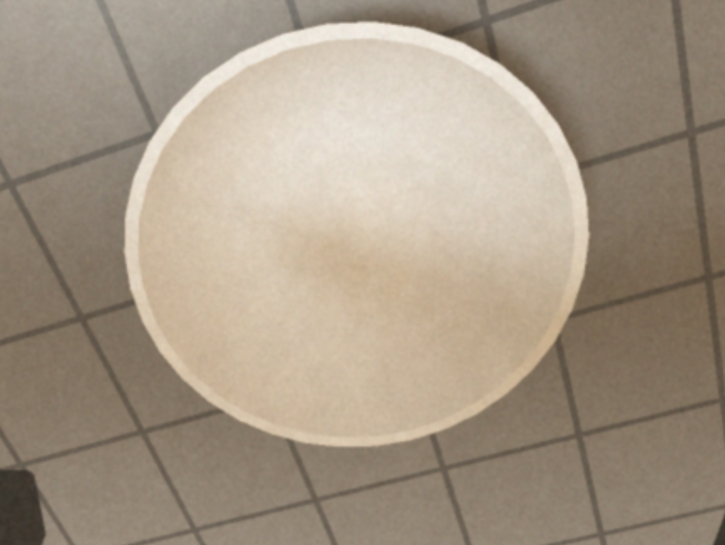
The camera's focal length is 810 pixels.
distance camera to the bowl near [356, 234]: 0.21 meters
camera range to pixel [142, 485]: 0.25 meters
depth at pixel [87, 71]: 0.19 meters
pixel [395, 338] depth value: 0.22 meters
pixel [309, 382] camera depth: 0.21 meters
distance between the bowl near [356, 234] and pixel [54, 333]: 0.09 meters
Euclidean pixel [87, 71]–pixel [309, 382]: 0.10 meters
